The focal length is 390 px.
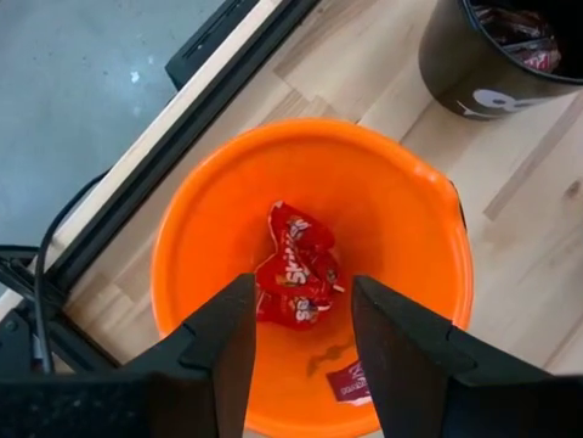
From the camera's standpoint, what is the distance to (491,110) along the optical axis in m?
0.317

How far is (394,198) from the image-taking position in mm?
236

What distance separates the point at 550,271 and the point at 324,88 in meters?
0.250

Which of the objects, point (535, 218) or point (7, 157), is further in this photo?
point (7, 157)

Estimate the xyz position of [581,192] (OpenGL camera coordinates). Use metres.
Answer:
(0.250, 0.022, -0.352)

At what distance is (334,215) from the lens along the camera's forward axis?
0.305 meters

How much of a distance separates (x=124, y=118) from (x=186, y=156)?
973 mm

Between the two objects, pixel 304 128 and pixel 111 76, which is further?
pixel 111 76

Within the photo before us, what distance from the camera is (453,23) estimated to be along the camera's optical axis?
26.2 cm

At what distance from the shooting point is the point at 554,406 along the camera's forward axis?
0.042 meters

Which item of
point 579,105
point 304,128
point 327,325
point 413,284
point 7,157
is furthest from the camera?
point 7,157

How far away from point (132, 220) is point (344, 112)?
20.8 centimetres

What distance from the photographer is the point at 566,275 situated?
1.134ft

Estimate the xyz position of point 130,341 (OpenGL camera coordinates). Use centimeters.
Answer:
(-13.8, -10.4, -32.7)

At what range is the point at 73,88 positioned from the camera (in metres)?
1.186

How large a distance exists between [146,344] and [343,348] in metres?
0.167

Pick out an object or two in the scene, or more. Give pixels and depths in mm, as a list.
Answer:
- orange bucket (201, 231): 230 mm

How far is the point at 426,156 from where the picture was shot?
1.146 feet
